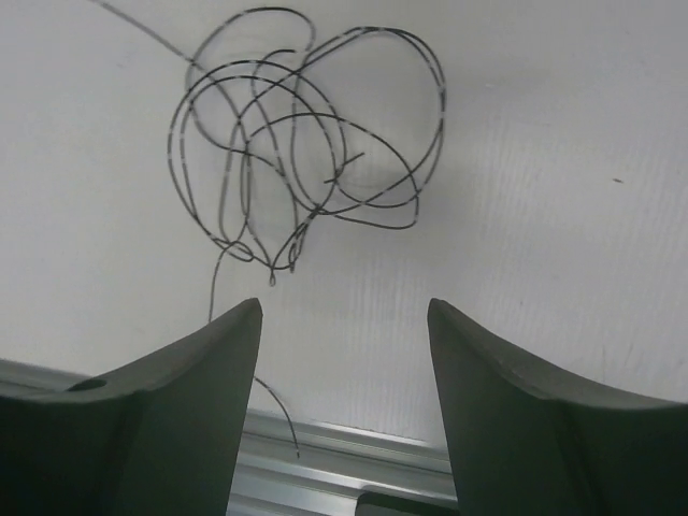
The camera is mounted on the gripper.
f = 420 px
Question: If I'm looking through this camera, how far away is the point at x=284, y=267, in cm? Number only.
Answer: 28.5

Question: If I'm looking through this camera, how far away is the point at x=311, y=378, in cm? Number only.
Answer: 30.1

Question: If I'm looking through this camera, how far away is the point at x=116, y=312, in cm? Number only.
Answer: 31.0

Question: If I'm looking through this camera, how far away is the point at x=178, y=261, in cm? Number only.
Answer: 29.5

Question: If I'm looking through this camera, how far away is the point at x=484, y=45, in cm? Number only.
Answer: 24.0

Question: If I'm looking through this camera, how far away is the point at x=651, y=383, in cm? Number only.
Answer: 26.8

